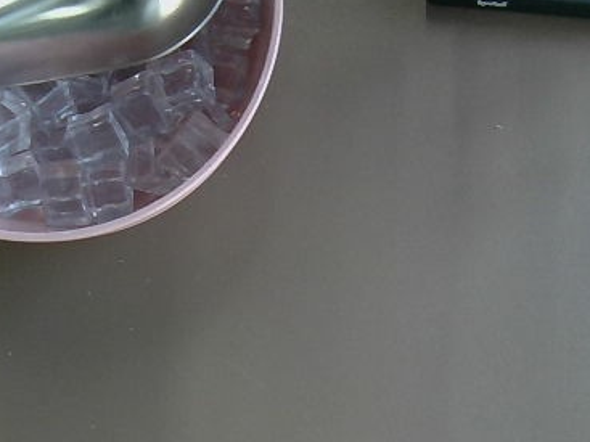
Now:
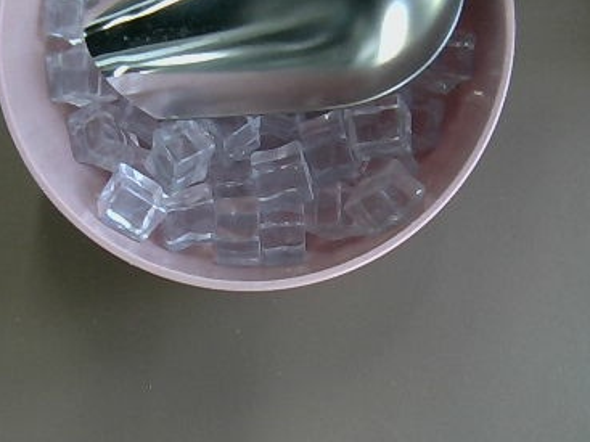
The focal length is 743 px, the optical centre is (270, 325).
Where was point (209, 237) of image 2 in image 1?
[39, 202]
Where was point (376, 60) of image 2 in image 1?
[160, 16]
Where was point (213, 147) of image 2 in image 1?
[28, 114]
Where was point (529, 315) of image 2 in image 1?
[359, 252]
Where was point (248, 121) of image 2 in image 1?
[57, 86]
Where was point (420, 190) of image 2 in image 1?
[220, 135]
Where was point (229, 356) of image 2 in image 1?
[81, 317]
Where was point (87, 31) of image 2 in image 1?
out of view
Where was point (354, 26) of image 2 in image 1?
out of view
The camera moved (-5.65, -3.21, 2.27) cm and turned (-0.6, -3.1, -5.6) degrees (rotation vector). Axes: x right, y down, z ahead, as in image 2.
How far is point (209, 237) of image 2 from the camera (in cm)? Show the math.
Match in image 1: (39, 202)
Lens distortion: small
With the camera's turn undone = (39, 202) rotated by (0.6, 3.1, 5.6) degrees = (95, 176)
Disparity in x = 95 − 209 = -114 px
Pixels from centre = 95 − 270 = -175 px
Depth = (focal length × move right − pixels from centre × move ahead) / disparity = (743 × (-5.65) − (-175) × 2.27) / (-114) = (-4197.95 − (-397.25)) / (-114) = -3800.7 / (-114) = 33.3 cm
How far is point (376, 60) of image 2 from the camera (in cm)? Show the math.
Match in image 1: (160, 16)
Lens distortion: small
With the camera's turn undone = (160, 16) rotated by (0.6, 3.1, 5.6) degrees = (231, 1)
Disparity in x = 231 − 376 = -145 px
Pixels from centre = 231 − 270 = -39 px
Depth = (focal length × move right − pixels from centre × move ahead) / disparity = (743 × (-5.65) − (-39) × 2.27) / (-145) = (-4197.95 − (-88.53)) / (-145) = -4109.42 / (-145) = 28.3 cm
